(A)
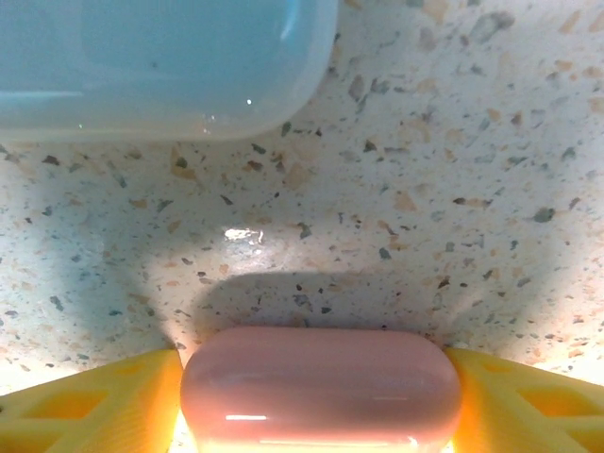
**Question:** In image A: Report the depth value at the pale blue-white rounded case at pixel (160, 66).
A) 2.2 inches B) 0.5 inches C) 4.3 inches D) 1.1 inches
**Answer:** A

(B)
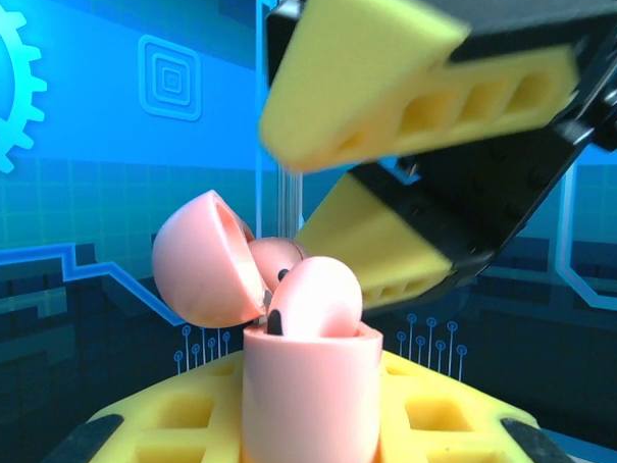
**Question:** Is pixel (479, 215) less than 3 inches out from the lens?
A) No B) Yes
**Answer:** A

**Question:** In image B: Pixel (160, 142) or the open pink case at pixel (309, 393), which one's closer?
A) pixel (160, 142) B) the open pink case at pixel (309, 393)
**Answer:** B

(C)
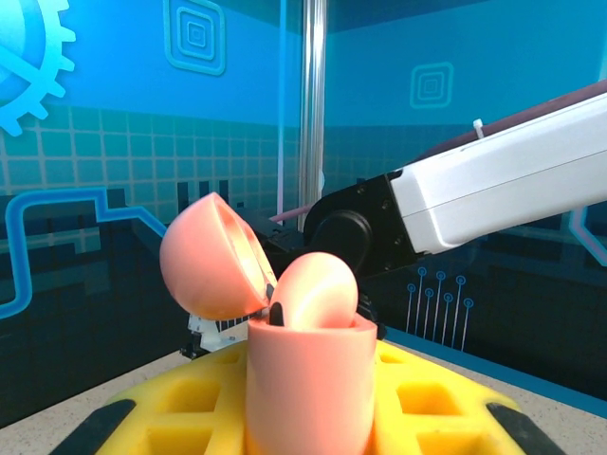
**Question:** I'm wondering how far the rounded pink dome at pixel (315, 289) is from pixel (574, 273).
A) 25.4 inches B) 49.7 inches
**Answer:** A

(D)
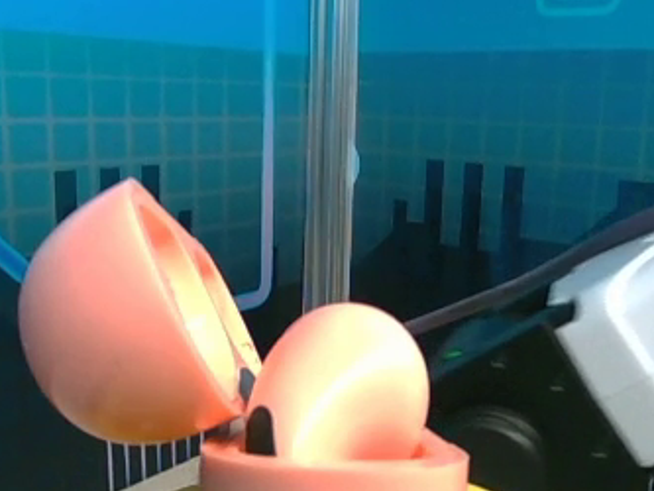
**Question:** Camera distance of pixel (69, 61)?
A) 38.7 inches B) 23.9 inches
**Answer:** B

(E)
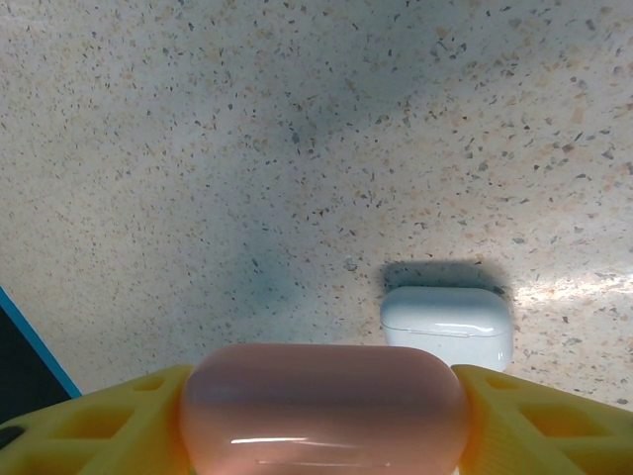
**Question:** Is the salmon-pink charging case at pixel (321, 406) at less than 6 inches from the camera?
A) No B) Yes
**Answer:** B

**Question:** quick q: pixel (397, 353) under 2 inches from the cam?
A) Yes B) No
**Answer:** B

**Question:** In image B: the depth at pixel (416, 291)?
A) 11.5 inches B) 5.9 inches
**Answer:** B

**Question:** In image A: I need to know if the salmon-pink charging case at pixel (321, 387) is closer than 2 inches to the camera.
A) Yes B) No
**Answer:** B

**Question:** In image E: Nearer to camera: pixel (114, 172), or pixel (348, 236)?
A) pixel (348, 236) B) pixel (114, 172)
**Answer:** A

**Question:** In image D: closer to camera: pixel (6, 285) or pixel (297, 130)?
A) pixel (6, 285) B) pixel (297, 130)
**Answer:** A

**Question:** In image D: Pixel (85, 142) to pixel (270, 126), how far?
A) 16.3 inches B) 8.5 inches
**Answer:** B

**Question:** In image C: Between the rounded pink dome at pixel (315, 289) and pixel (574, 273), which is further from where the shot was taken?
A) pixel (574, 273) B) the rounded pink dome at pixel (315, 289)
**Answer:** A

